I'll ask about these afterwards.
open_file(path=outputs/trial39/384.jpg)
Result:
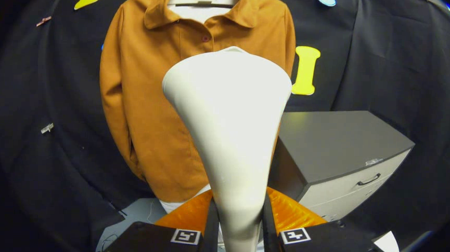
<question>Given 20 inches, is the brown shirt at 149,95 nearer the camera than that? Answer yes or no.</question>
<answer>Yes.</answer>
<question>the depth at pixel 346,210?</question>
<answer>20 inches.</answer>
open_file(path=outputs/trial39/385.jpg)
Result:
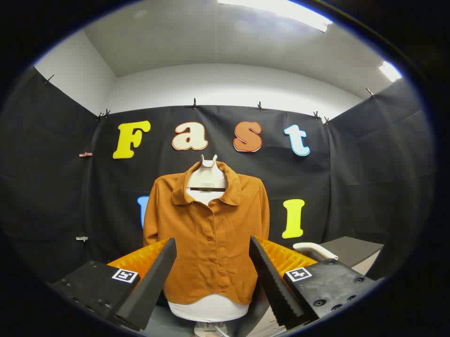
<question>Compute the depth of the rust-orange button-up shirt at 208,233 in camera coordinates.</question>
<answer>18 inches.</answer>
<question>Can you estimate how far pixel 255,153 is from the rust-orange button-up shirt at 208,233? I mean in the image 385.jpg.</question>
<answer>29 inches.</answer>
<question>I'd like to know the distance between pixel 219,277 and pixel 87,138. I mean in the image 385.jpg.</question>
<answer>54 inches.</answer>
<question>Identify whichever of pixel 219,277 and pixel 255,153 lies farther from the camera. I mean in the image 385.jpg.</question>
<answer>Pixel 255,153.</answer>
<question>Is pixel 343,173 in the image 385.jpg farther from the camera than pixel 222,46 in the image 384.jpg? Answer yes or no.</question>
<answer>Yes.</answer>
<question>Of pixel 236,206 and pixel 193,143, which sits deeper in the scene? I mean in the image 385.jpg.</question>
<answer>Pixel 193,143.</answer>
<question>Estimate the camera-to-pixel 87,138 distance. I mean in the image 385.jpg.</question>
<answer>32 inches.</answer>
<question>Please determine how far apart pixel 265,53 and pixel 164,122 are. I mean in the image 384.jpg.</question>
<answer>11 inches.</answer>
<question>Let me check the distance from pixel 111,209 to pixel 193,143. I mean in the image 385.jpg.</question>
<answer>30 inches.</answer>
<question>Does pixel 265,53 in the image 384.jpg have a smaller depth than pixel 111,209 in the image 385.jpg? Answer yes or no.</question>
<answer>Yes.</answer>
